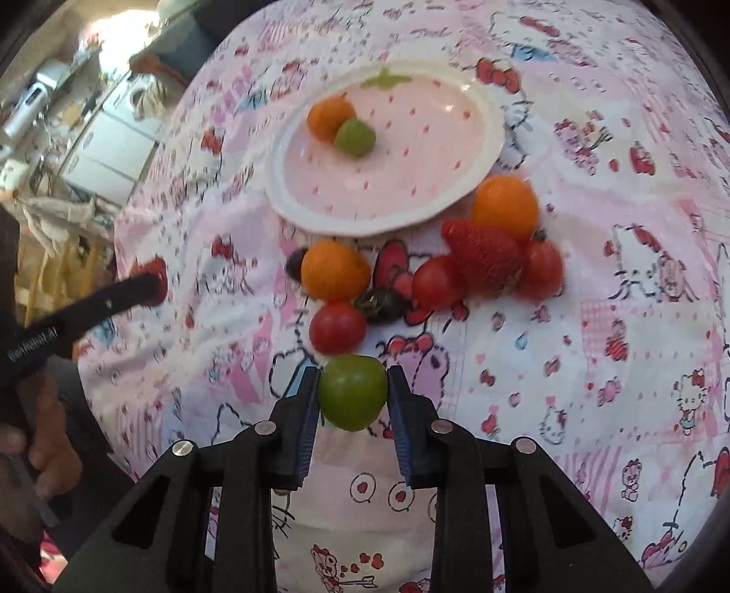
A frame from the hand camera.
Tell me the distance between the camera and the plate at pixel (491, 136). Measure in cm.
=> 15.1
Give me the depth of the point at (299, 83). Measure in cm.
=> 24.4
Depth reading at the point at (137, 403)? Measure in cm.
=> 19.0
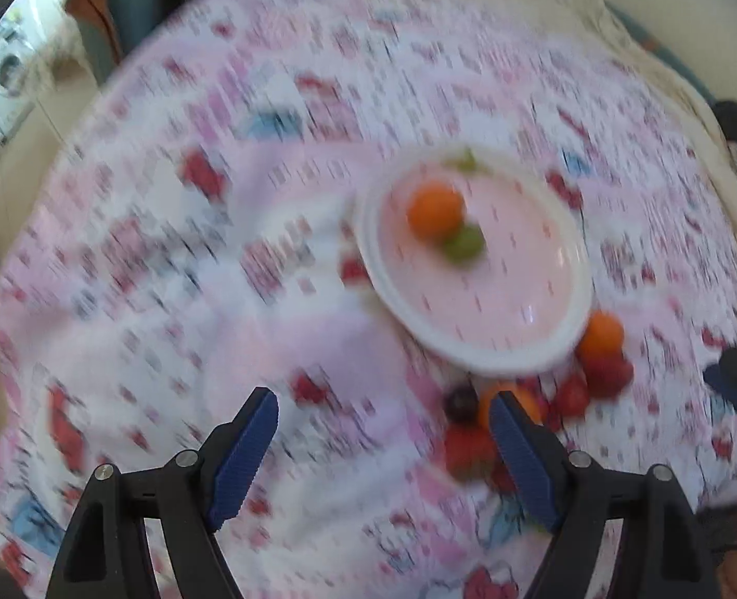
Tell me the distance between the camera and the point at (589, 399). Measure in cm.
=> 18.5
Give me the depth of the plate at pixel (511, 297). Measure in cm.
=> 23.4
Depth reading at the loose fruit at pixel (606, 373)? Measure in cm.
=> 17.6
